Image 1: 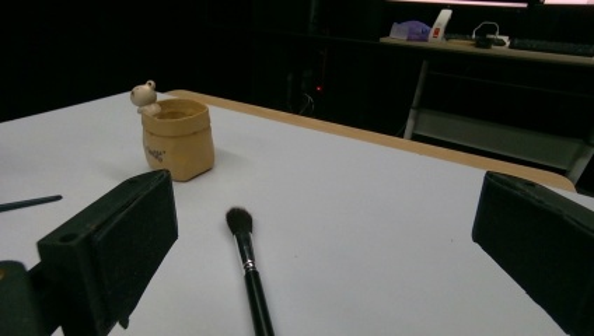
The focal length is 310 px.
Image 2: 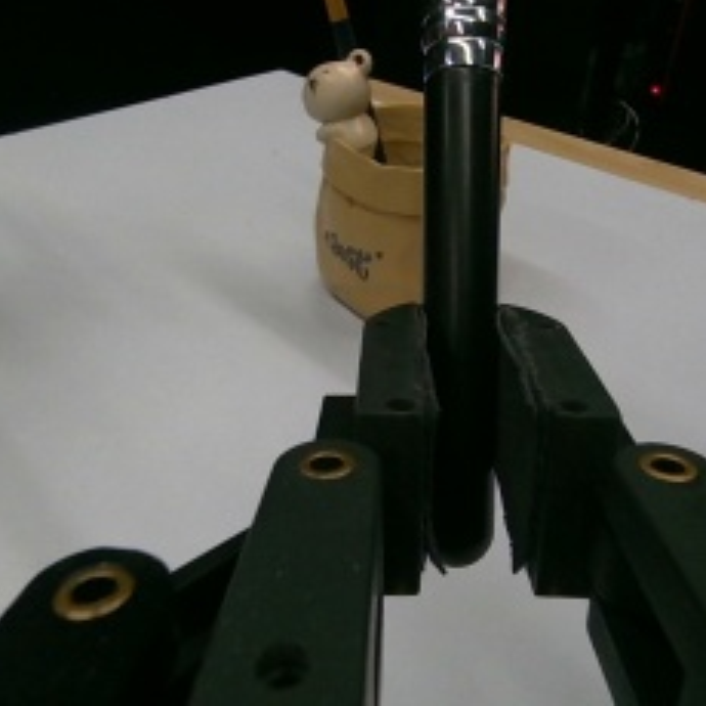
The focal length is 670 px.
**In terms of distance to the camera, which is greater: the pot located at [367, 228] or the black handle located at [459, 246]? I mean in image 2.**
The pot.

